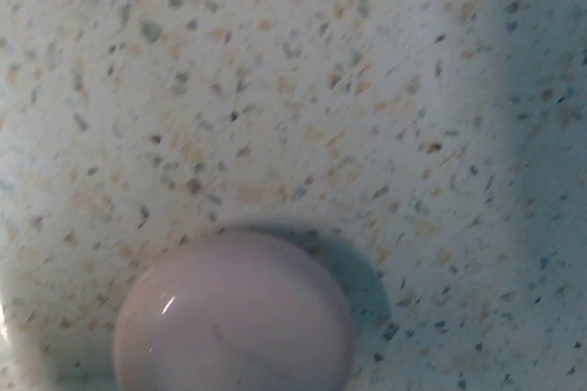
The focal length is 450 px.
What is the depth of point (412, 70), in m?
0.087
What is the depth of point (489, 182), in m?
0.097
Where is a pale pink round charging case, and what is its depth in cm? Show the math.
Location: (235, 329)
Endpoints: (116, 326), (352, 356)
Size in pixels = √((352 − 116)² + (356 − 326)²) = 238 px
Actual size ≈ 4.7 cm
Depth = focal length × actual size / size in pixels = 450 × 4.7 / 238 = 8.9 cm
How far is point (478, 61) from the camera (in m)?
0.087
